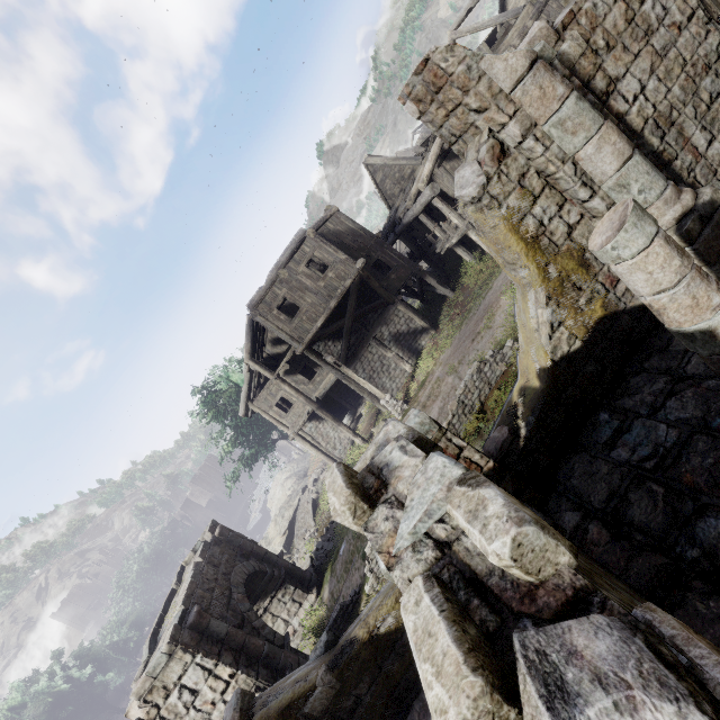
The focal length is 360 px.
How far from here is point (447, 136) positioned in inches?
247

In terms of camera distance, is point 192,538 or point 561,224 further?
point 192,538

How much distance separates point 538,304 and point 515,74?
337 cm

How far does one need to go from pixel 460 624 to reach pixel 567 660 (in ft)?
1.28

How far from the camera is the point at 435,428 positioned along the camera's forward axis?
5.52m

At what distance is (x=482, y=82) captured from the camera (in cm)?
518

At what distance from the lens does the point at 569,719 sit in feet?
3.26

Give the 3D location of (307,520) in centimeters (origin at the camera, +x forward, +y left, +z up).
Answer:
(2530, 368, -1127)

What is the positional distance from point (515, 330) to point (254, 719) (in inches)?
462

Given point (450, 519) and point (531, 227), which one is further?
point (531, 227)

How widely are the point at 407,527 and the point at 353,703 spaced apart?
19.8ft

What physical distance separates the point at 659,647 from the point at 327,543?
65.3 feet

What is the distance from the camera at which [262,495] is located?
67688 mm

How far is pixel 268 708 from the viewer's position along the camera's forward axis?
224 inches

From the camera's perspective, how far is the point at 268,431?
3219cm

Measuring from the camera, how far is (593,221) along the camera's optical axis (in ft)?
19.8

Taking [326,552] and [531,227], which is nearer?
[531,227]

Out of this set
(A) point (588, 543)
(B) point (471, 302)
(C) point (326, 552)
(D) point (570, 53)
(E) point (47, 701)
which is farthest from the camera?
(E) point (47, 701)

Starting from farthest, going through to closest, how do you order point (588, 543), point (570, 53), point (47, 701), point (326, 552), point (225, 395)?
1. point (47, 701)
2. point (225, 395)
3. point (326, 552)
4. point (570, 53)
5. point (588, 543)

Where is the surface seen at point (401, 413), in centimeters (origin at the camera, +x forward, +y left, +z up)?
(1744, -199, -259)

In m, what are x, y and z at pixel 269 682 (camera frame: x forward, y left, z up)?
(10.34, 2.60, -9.25)

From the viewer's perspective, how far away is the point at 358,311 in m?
18.4

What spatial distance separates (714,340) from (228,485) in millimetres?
30207
